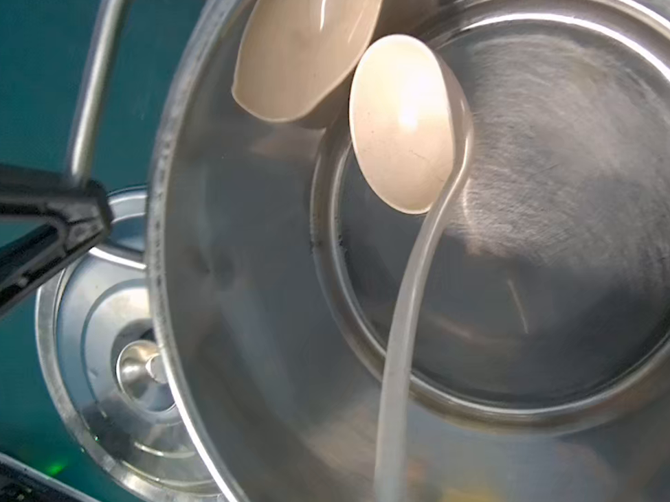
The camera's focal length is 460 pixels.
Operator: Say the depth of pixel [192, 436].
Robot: Around 6.8 in.
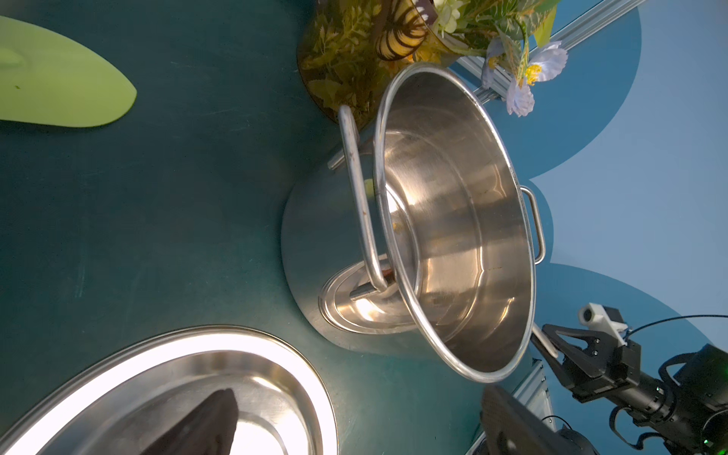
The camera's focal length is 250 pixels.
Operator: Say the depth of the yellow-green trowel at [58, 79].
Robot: Around 7.4 in.
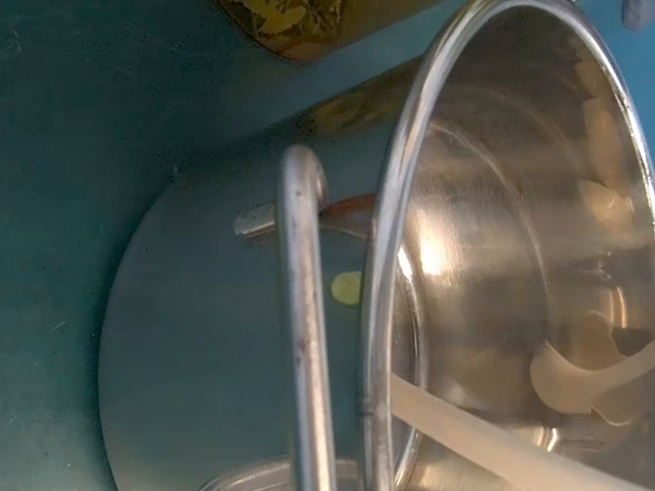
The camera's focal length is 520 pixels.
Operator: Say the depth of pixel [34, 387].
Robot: Around 8.5 in.
